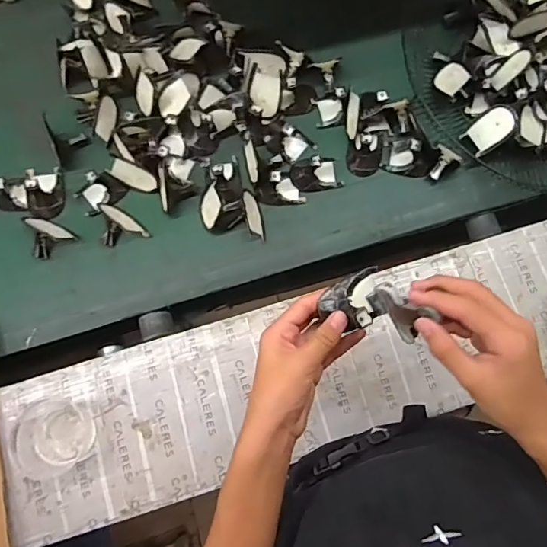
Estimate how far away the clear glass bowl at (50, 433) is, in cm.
56.7
